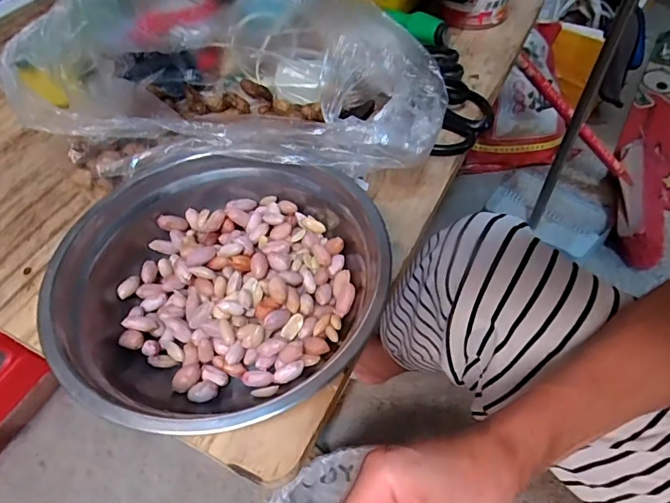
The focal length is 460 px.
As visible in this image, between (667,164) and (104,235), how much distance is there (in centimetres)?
137.5

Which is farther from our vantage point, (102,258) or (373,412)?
(373,412)

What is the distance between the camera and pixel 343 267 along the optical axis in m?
0.318

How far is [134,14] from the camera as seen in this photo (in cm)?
37.2

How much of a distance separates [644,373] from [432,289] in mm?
162

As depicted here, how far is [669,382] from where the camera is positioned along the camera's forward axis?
0.941ft

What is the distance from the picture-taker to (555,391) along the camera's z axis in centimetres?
27.0

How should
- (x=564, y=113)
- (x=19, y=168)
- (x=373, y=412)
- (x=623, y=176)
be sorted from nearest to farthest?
(x=19, y=168)
(x=373, y=412)
(x=564, y=113)
(x=623, y=176)

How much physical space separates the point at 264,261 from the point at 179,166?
0.098 meters

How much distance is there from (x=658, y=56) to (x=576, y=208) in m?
0.979

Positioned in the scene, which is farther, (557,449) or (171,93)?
(171,93)

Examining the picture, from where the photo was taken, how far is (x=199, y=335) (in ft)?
0.961

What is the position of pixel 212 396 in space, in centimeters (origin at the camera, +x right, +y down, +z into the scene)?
(-7.3, 8.7, 27.3)

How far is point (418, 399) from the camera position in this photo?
820mm

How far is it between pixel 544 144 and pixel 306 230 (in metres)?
1.046

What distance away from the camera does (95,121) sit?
316mm

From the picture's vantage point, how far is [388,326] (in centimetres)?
53.1

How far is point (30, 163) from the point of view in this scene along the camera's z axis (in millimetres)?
436

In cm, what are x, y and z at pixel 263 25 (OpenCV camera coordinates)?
(-6.5, -20.6, 41.5)

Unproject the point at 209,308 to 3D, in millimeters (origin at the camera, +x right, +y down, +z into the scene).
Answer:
(-82, 37, 299)

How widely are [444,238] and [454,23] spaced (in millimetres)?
310

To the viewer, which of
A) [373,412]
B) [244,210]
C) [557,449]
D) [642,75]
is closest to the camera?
[557,449]

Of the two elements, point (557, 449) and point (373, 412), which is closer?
point (557, 449)
